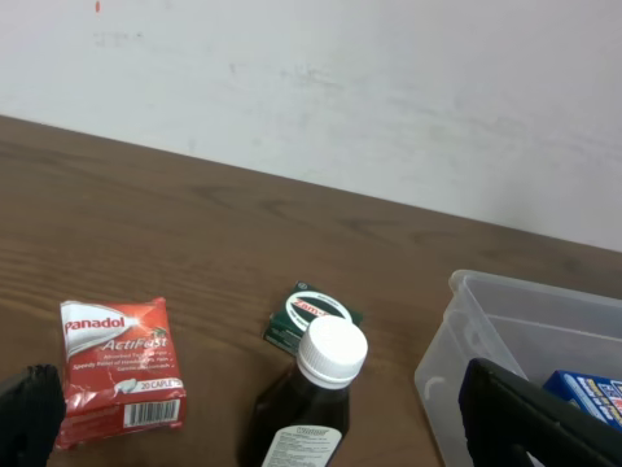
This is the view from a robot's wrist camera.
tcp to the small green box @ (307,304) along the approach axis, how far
21.7 cm
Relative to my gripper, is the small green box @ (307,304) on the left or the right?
right
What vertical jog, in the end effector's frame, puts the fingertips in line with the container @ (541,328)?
12.9 cm down
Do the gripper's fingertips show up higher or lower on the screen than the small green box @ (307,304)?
lower
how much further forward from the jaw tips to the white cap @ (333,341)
8.3 cm
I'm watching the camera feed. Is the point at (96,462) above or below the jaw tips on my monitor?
below
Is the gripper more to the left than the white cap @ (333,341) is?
yes
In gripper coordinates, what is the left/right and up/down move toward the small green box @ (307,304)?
4.6 cm to the right, then 13.3 cm down
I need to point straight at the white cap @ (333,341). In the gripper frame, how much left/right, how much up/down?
3.8 cm to the right, then 5.8 cm down
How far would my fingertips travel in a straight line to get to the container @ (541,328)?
31.0 cm
